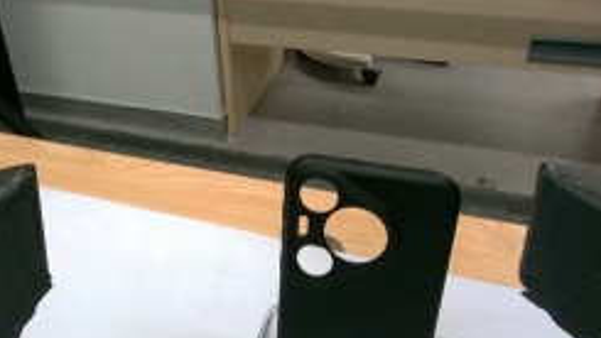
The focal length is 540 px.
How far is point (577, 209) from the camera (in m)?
0.081
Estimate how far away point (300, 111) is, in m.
1.847
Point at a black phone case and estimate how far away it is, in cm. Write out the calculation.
Location: (359, 312)
Edge pixels: (282, 290), (437, 312)
Span in pixels = sqrt((437 - 282)**2 + (312 - 290)**2) = 157 px
True span ~ 7.3 cm
Distance = focal length * true span / span in pixels = 540 * 7.3 / 157 = 25.1 cm
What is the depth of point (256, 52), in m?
1.809
